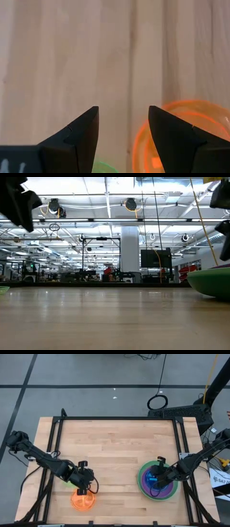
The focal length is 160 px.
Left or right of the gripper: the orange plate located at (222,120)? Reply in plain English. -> Measured against the claw, the orange plate located at (222,120) lies right.
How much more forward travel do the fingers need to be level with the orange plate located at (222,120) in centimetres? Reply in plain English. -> The forward offset of the orange plate located at (222,120) from the gripper's fingertips along the gripper's axis is 8.5cm.
